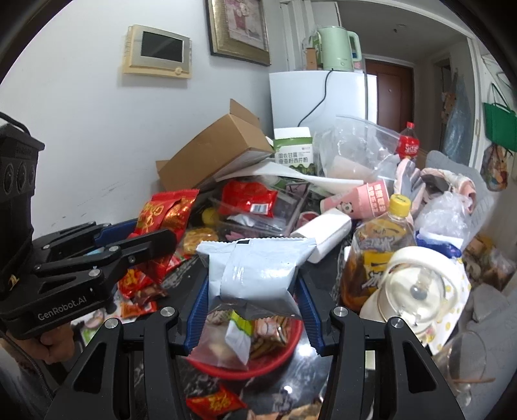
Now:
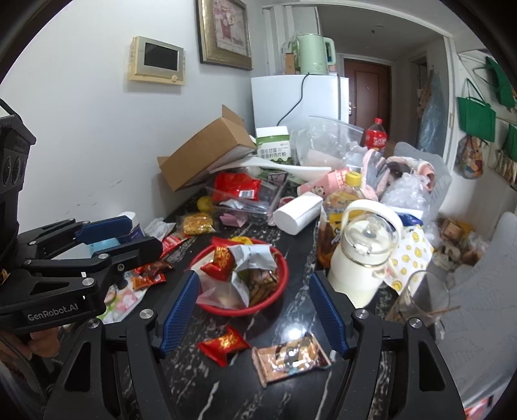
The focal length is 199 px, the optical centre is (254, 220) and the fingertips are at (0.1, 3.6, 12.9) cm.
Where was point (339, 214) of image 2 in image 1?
[377, 253]
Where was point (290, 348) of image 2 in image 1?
[294, 417]
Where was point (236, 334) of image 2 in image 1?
[230, 394]
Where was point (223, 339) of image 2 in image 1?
[214, 400]
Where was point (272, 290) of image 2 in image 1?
[279, 347]
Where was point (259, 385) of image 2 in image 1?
out of view
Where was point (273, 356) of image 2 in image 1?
out of view
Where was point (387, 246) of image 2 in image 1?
[437, 307]
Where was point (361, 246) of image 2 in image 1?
[407, 315]
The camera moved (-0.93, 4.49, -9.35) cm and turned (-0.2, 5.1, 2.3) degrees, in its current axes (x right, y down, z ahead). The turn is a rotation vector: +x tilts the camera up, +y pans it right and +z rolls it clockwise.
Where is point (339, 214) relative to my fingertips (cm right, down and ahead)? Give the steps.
Same point in image 1: (377, 253)
Lens distortion: too large to triangulate
Depth ~ 31.6 cm
Right of the camera ~ 14.4 cm
Down from the camera ~ -1.1 cm
Offset = (right, down, depth) - fingertips = (14.4, -1.1, 31.6) - (0.1, 3.6, 12.9) = (14.3, -4.7, 18.7) cm
If I closed now, would that point be between the fingertips? no
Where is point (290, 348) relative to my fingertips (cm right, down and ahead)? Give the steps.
Same point in image 1: (294, 417)
Lens distortion: too large to triangulate
Depth ~ 24.3 cm
Right of the camera ~ 5.3 cm
Down from the camera ~ 18.6 cm
Offset = (right, down, depth) - fingertips = (5.3, 18.6, 24.3) - (0.1, 3.6, 12.9) = (5.2, 15.0, 11.4) cm
If I closed now, would that point be between the fingertips? no
